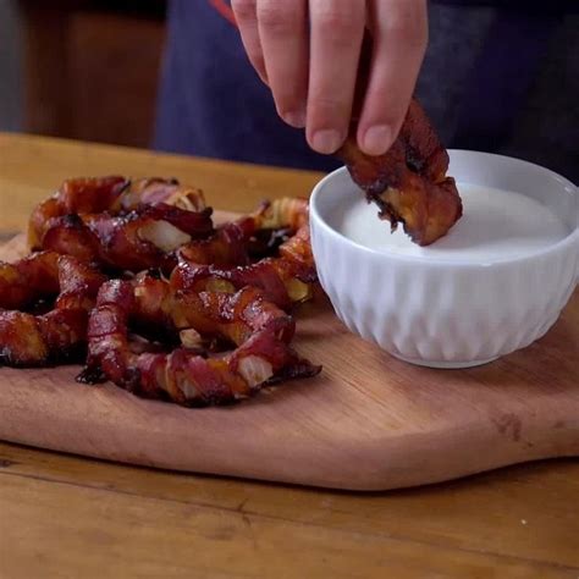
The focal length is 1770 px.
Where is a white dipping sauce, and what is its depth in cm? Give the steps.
Location: (470, 235)
Edges: (341, 232), (566, 227)
Apparent span = sqrt((566 - 341)^2 + (232 - 227)^2) = 225 px
Real span: about 8.7 cm
Depth = focal length * real span / apparent span = 1770 * 8.7 / 225 = 68.4 cm
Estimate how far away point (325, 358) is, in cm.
70.5
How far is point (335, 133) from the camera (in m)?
0.638
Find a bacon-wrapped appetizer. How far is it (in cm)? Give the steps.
Location: (194, 334)
Edges: (89, 331), (316, 368)
Apparent span = sqrt((316 - 89)^2 + (368 - 331)^2) = 230 px
Real span: about 8.9 cm
Depth = focal length * real span / apparent span = 1770 * 8.9 / 230 = 68.5 cm
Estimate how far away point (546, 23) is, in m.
0.861
